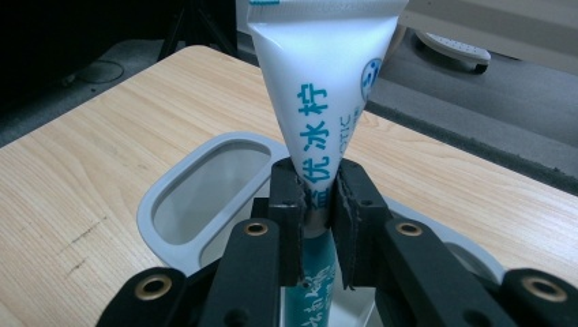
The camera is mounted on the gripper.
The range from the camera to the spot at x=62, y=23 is 111.4 cm.
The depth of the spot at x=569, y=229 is 26.5 cm.
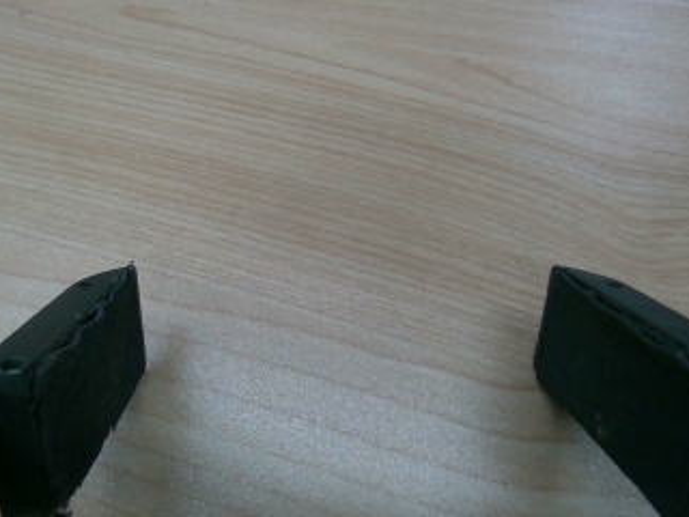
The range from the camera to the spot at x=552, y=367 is 9.5 cm.
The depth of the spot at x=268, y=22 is 15.8 cm.
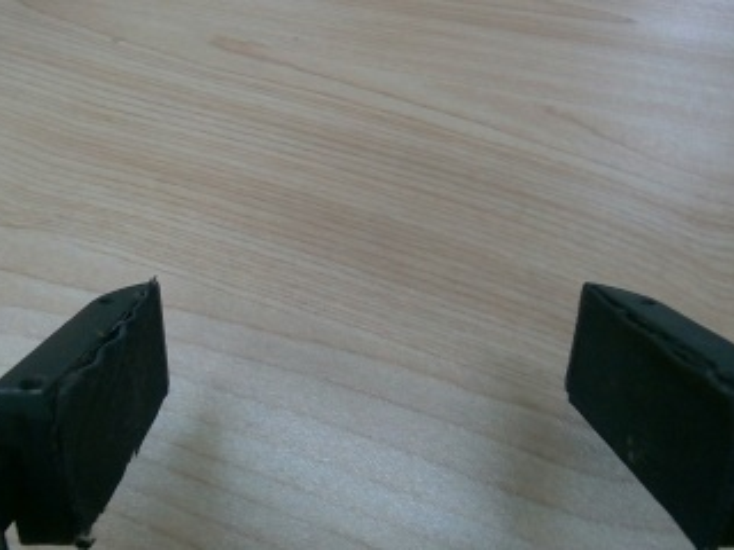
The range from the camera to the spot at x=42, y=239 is 13.0 cm.
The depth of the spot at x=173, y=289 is 12.4 cm.
